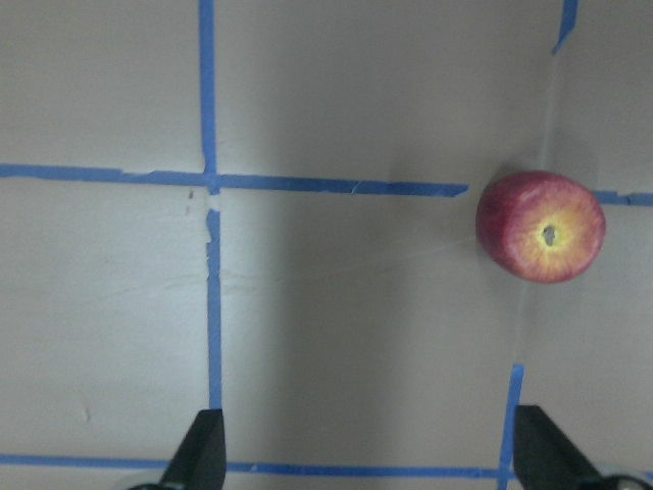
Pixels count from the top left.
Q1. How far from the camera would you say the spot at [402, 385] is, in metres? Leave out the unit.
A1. 0.378

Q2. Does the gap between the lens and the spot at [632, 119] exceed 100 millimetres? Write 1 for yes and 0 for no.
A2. 1

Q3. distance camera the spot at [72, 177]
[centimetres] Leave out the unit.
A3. 33.8

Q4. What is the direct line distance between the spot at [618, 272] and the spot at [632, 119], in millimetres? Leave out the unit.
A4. 113

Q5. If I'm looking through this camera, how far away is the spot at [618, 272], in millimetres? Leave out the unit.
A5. 361

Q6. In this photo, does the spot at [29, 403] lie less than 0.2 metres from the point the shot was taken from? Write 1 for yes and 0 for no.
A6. 0

